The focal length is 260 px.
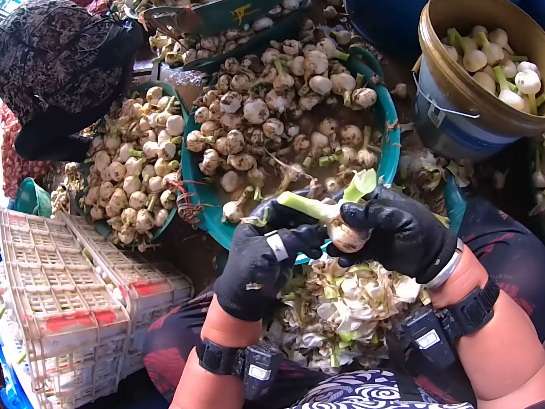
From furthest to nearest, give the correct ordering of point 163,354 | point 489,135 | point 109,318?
point 109,318, point 489,135, point 163,354

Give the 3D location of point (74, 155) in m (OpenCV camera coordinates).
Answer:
(-0.961, -0.250, 0.979)

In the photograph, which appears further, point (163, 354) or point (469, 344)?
point (163, 354)

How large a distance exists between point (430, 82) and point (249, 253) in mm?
474

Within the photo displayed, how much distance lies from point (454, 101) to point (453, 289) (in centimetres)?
33.8

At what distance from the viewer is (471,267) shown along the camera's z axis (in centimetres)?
18.5

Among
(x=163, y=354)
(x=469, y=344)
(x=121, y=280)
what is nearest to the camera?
(x=469, y=344)

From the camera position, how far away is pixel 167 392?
29.3 centimetres

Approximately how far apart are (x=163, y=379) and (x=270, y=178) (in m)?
0.51

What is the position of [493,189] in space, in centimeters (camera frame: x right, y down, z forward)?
(64.8, -5.4, 56.2)

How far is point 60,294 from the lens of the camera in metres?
0.41

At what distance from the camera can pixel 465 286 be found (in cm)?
18.3

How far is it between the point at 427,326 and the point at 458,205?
48.8 centimetres

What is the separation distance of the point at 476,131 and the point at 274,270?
475mm

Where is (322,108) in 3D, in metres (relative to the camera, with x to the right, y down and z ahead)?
(0.126, -0.248, 0.631)

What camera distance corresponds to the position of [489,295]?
16.9 cm

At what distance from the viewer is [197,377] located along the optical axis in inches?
9.45

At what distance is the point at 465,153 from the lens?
0.50 m

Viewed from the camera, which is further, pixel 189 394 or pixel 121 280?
pixel 121 280

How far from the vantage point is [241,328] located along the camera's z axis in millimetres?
257

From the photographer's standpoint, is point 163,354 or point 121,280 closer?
point 163,354

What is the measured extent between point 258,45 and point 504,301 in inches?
31.56

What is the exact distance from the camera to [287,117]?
0.62m
